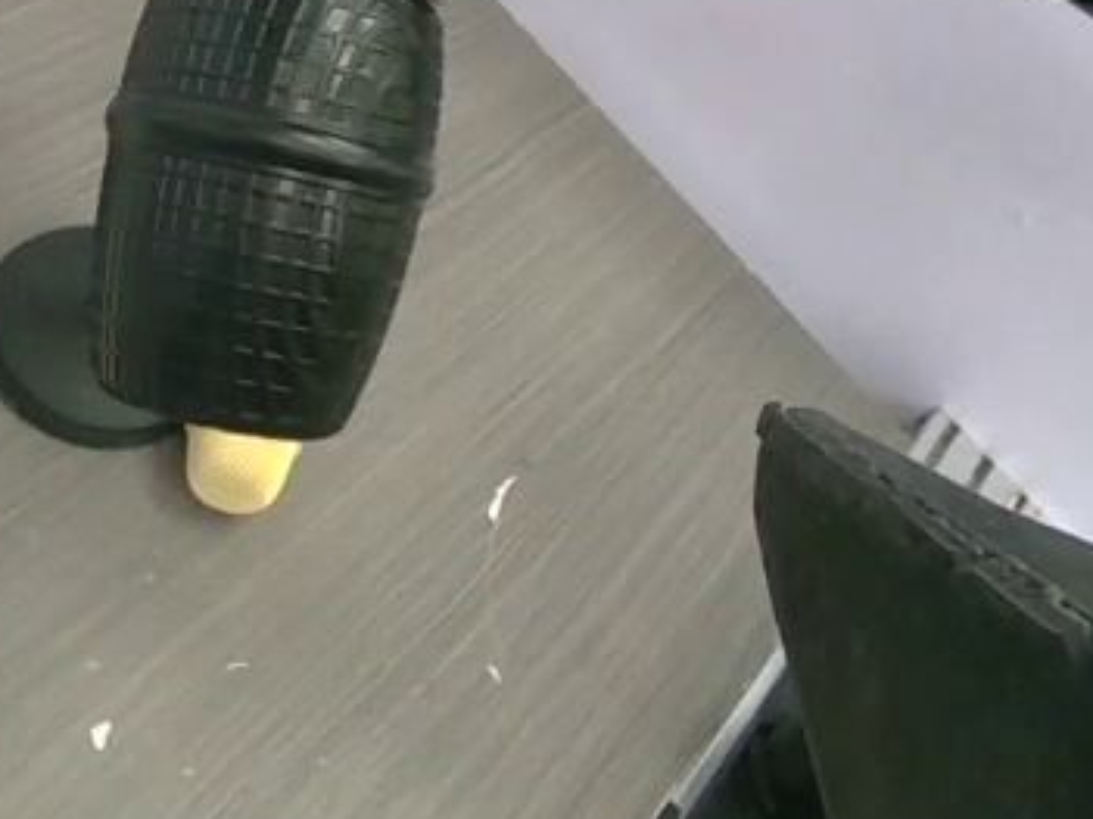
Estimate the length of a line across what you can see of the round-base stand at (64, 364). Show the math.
Actual span ~ 9.8 cm
Edge pixels: (16, 251), (101, 449)
Apparent span = sqrt((101 - 16)**2 + (449 - 251)**2) = 215 px
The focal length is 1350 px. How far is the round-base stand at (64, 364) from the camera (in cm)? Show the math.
Depth = focal length * actual span / apparent span = 1350 * 9.8 / 215 = 61.5 cm
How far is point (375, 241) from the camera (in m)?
0.17
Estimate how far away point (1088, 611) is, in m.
0.08
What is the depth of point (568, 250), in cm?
78.8
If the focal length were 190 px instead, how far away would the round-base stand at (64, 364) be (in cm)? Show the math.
Depth = focal length * actual span / apparent span = 190 * 9.8 / 215 = 8.7 cm
